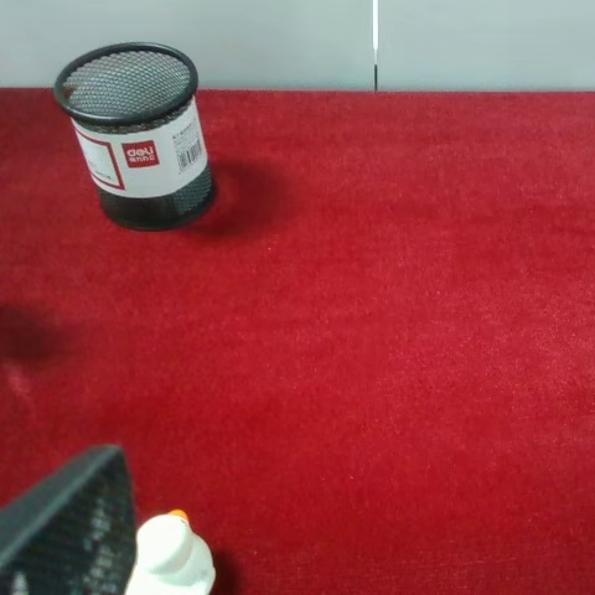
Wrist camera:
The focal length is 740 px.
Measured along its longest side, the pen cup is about 12.7 cm.
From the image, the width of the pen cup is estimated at 7.9 cm.
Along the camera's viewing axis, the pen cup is 48.3 cm out.
